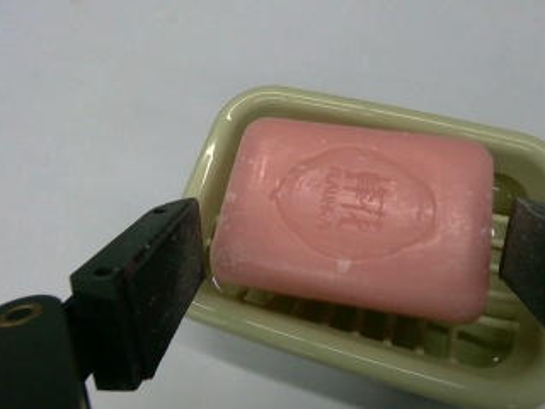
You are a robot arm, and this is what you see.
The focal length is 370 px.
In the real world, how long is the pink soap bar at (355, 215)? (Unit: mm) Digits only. 75
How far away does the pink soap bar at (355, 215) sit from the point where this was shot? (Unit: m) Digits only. 0.102
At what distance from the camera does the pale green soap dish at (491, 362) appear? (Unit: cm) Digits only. 10.8
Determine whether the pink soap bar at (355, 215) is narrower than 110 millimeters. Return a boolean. true
